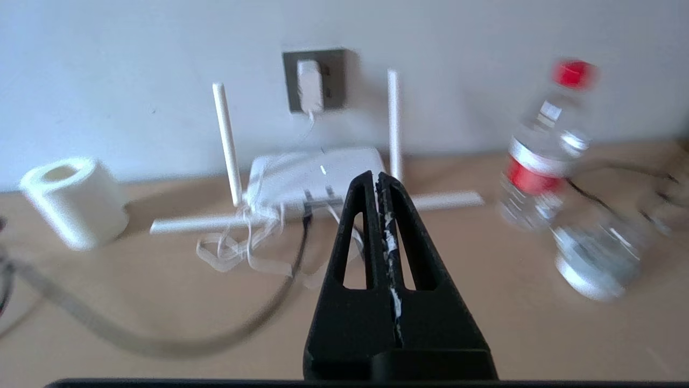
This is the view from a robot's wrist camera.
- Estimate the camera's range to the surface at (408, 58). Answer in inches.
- 21.0 inches
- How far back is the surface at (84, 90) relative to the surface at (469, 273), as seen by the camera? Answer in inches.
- 4.8 inches
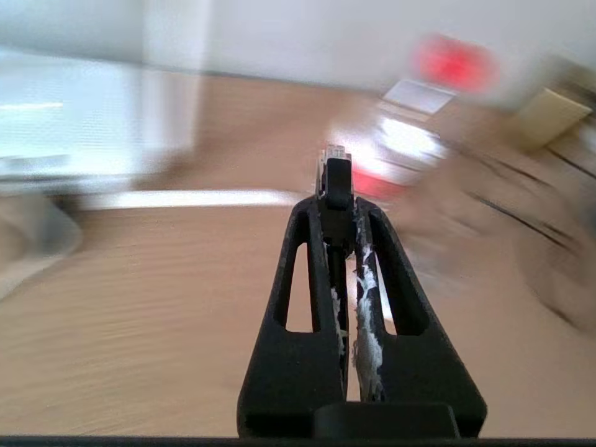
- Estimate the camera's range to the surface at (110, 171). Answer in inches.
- 13.8 inches
